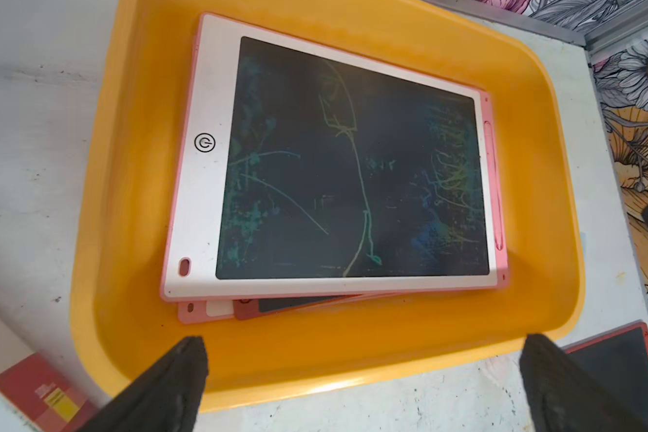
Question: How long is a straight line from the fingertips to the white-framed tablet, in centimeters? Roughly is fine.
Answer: About 17 centimetres.

